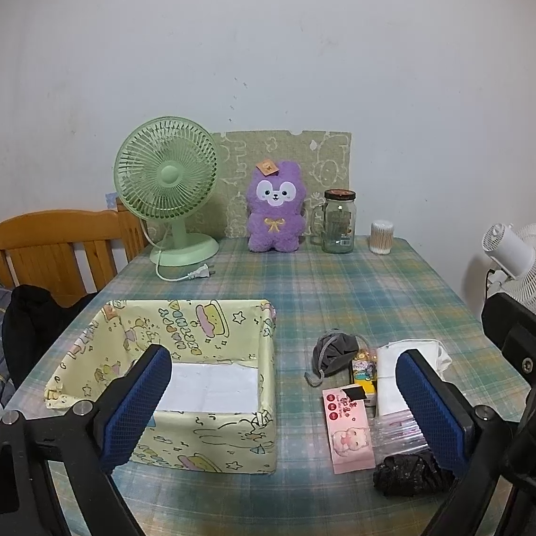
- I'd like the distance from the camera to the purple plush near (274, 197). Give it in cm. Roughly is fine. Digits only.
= 66
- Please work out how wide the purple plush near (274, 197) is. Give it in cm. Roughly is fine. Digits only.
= 13
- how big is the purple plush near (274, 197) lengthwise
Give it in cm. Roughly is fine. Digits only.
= 18
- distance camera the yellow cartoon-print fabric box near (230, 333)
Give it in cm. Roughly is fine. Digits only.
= 32
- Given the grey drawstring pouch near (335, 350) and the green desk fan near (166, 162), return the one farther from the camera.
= green desk fan
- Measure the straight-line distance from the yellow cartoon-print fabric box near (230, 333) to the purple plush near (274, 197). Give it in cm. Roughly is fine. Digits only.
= 42
